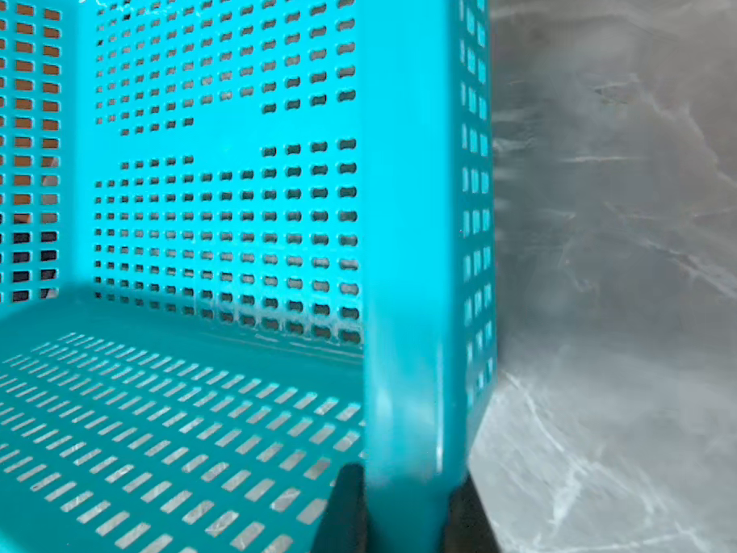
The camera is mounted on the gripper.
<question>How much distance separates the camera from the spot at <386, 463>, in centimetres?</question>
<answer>8.7 centimetres</answer>
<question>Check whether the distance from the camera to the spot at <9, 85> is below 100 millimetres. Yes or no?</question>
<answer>No</answer>
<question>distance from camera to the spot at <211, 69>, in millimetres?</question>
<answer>234 millimetres</answer>
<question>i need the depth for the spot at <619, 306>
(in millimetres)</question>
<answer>175 millimetres</answer>
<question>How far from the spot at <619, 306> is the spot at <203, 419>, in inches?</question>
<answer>5.2 inches</answer>
